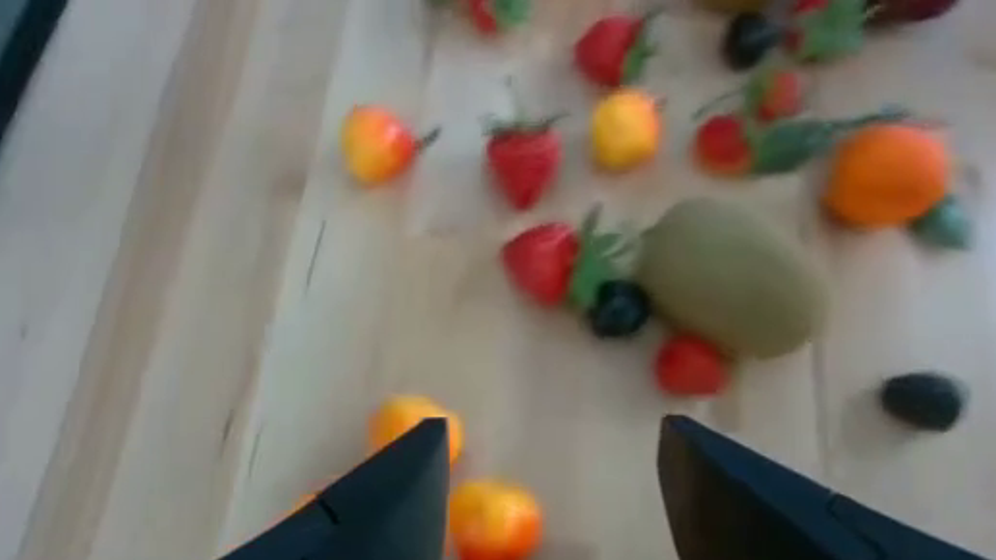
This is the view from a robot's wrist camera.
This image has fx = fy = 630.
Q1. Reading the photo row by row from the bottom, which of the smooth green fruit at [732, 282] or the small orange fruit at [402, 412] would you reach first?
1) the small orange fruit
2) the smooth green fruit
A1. 1

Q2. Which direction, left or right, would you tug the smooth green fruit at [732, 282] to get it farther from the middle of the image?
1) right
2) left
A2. 1

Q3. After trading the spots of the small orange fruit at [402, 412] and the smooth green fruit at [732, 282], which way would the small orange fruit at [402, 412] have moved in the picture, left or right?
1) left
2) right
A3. 2

